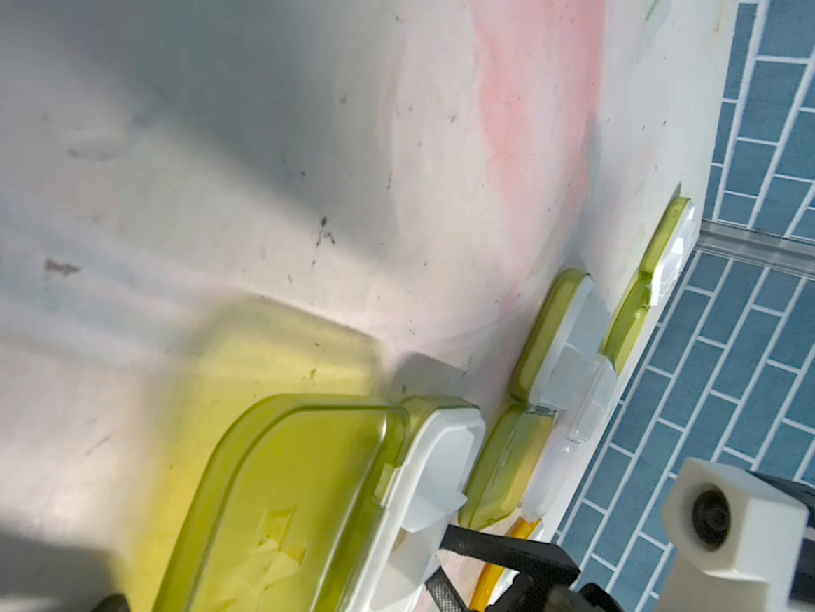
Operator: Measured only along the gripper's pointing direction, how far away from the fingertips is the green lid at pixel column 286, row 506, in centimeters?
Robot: 2.4
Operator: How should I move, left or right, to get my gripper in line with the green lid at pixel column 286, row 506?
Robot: left
